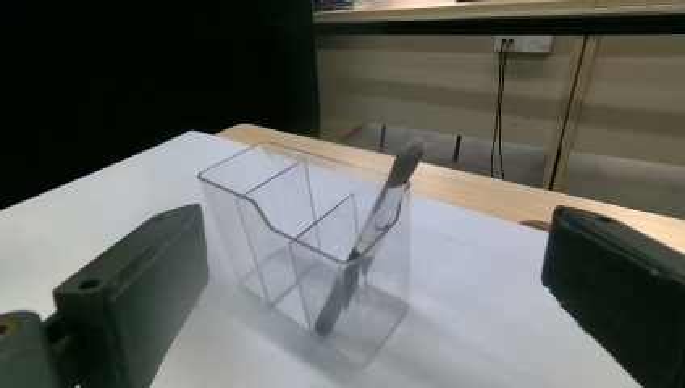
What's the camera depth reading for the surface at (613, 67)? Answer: 1101 millimeters
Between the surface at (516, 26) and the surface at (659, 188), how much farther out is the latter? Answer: 542 millimeters
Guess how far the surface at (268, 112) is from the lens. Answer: 1459 millimeters
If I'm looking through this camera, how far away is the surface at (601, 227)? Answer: 72 millimeters
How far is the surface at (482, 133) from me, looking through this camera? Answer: 1432 millimeters
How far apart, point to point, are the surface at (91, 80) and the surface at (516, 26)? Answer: 1189 millimeters
